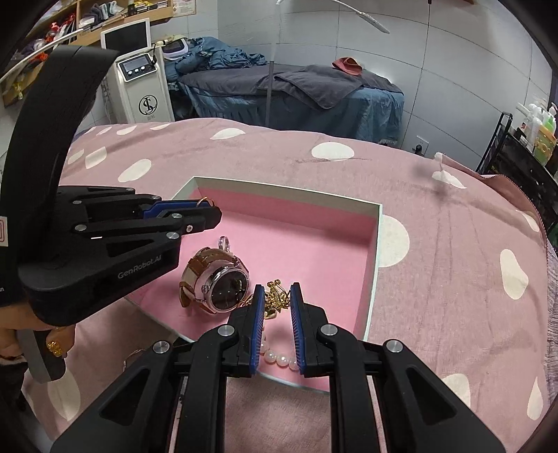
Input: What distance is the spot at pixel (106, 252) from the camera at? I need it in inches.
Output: The spot at pixel (106, 252) lies at roughly 2.6 inches from the camera.
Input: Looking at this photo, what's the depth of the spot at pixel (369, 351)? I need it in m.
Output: The distance from the camera to the spot at pixel (369, 351) is 0.071 metres.
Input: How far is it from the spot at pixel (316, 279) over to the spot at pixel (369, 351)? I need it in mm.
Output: The distance from the spot at pixel (316, 279) to the spot at pixel (369, 351) is 112 millimetres.
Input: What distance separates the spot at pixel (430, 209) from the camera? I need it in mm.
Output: The distance between the lens and the spot at pixel (430, 209) is 216 millimetres.
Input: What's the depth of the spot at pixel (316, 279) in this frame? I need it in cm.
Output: Looking through the camera, the spot at pixel (316, 279) is about 18.2 centimetres away.
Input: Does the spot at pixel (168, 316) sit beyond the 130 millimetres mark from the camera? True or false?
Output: true
